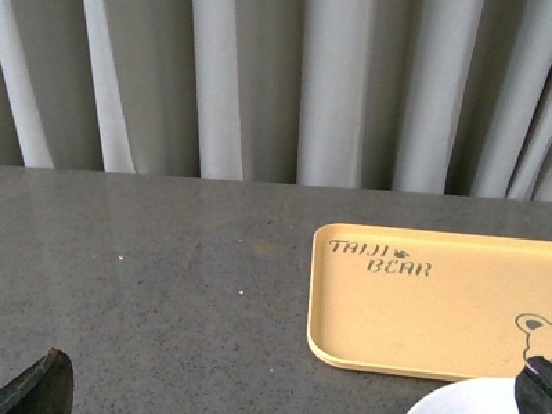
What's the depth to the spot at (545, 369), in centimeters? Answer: 9.5 centimeters
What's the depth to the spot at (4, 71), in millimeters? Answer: 680 millimeters
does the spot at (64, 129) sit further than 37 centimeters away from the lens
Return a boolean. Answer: true
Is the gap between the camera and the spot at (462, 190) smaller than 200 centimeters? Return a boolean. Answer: true
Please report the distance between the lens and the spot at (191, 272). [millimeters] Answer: 554 millimeters
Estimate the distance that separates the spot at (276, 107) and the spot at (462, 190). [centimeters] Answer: 27.3 centimeters
